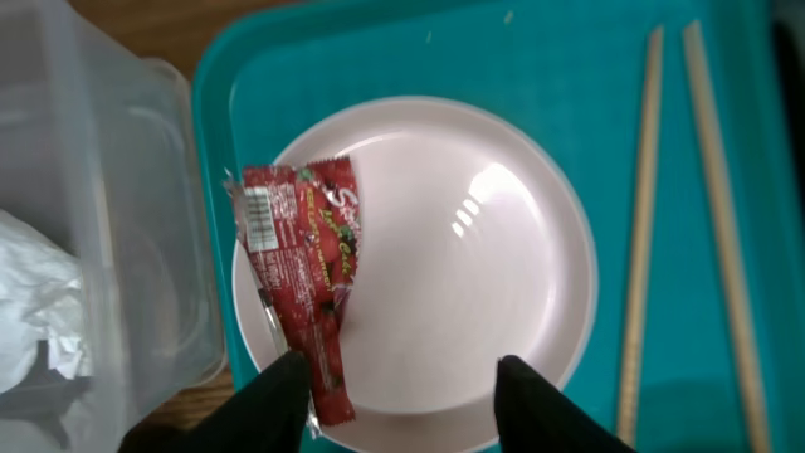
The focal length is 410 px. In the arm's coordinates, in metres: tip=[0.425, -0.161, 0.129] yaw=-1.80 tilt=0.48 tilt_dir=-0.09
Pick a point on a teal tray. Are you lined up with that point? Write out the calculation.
Teal tray: pixel (541, 61)
Where the gripper would land: (419, 293)
Offset right in the image ≈ 0.067 m
Offset up in the image ≈ 0.130 m
Image right, in the arm's axes = (cos(yaw), sin(yaw)) = (cos(-1.80), sin(-1.80)) = (-0.227, -0.974)
Image up, in the arm's axes = (-sin(yaw), cos(yaw)) = (0.974, -0.227)
Move = offset right × image right + offset up × image up = 0.067 × (-0.227, -0.974) + 0.130 × (0.974, -0.227) = (0.111, -0.095) m
Goal = tip + move = (0.425, -0.161) + (0.111, -0.095) = (0.536, -0.256) m
Distance to move = √(0.111² + (-0.095)²) = 0.146 m
Lined up (within 0.02 m)? 0.146 ≥ 0.02, so no
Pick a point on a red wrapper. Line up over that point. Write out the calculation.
Red wrapper: pixel (303, 209)
Where the gripper would land: (419, 293)
Offset right in the image ≈ -0.060 m
Offset up in the image ≈ 0.045 m
Image right, in the arm's axes = (cos(yaw), sin(yaw)) = (cos(-1.80), sin(-1.80)) = (-0.227, -0.974)
Image up, in the arm's axes = (-sin(yaw), cos(yaw)) = (0.974, -0.227)
Move = offset right × image right + offset up × image up = -0.060 × (-0.227, -0.974) + 0.045 × (0.974, -0.227) = (0.057, 0.048) m
Goal = tip + move = (0.425, -0.161) + (0.057, 0.048) = (0.482, -0.113) m
Distance to move = √(0.057² + 0.048²) = 0.075 m
Lined up already (within 0.02 m)? 0.075 ≥ 0.02, so no
